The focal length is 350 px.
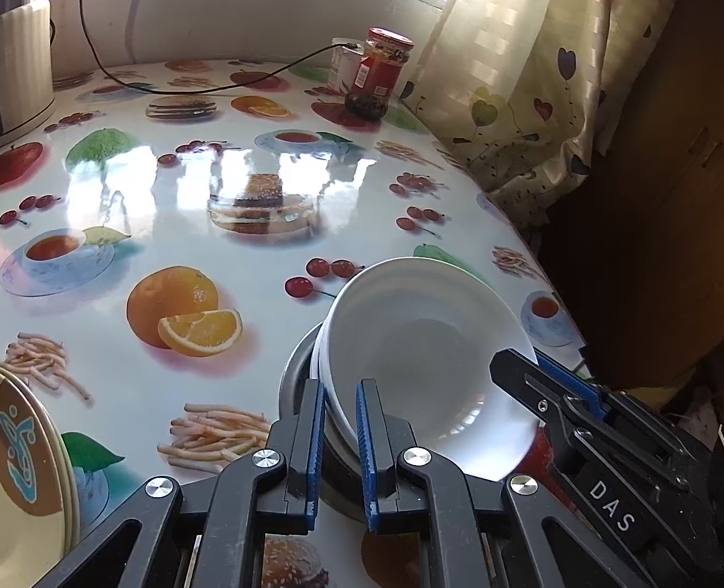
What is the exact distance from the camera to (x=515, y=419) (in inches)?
5.95

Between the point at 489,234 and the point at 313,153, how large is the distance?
22.1 centimetres

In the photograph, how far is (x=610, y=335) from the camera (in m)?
0.809

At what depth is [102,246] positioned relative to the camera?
20.9 cm

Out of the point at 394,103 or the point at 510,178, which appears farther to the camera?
the point at 510,178

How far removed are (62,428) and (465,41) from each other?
2.416ft

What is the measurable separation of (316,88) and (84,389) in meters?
0.533

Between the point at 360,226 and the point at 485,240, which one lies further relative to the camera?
the point at 485,240

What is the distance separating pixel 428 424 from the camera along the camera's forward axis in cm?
15.7

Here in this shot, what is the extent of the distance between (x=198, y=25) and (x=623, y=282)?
45.44 inches

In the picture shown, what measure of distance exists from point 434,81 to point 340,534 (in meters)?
0.683

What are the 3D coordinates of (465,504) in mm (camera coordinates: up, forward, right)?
(-44, 61, 23)

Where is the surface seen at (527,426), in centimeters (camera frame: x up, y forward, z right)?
(-6.3, 14.5, 8.1)

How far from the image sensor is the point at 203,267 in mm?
232

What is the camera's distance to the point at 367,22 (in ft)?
1.713

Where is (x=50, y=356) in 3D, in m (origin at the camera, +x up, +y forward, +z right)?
(-0.039, 0.151, -0.197)

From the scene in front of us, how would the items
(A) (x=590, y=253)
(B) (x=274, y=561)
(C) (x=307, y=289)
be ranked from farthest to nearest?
(A) (x=590, y=253)
(C) (x=307, y=289)
(B) (x=274, y=561)

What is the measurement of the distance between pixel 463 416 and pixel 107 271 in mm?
249

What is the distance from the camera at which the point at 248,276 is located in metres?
0.241

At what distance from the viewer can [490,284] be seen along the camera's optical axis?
32.9 centimetres

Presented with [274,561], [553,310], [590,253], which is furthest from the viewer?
[590,253]

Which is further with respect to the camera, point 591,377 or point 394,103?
point 394,103

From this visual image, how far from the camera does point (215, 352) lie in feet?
0.655
